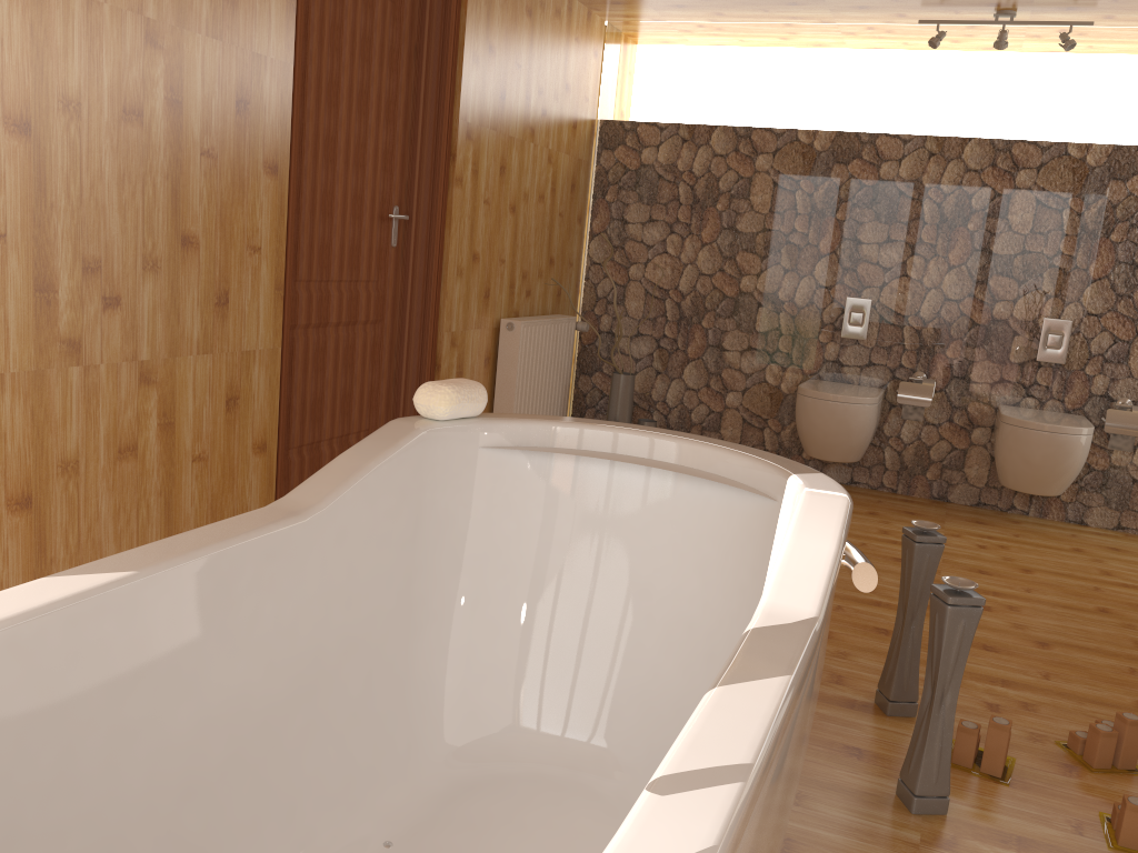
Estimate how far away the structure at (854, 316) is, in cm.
480.6
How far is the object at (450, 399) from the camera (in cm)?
195.2
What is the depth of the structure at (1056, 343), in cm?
450.0
